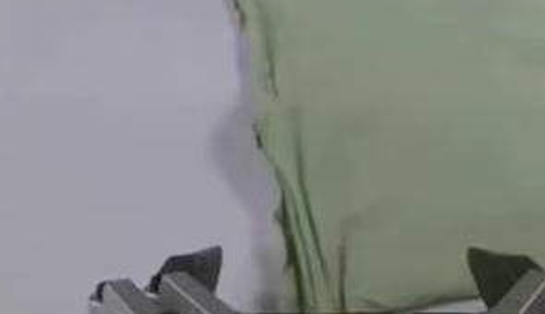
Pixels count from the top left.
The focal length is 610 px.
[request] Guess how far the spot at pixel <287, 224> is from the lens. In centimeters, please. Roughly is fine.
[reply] 28 centimeters
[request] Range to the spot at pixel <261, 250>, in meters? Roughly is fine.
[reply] 0.27 meters
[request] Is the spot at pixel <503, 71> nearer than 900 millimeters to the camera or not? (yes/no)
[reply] yes
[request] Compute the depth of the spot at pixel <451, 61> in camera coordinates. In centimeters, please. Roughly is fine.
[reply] 40 centimeters
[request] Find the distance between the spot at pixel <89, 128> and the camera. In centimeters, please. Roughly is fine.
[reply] 32 centimeters
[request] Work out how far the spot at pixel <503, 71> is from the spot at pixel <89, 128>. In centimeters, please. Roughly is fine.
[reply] 26 centimeters
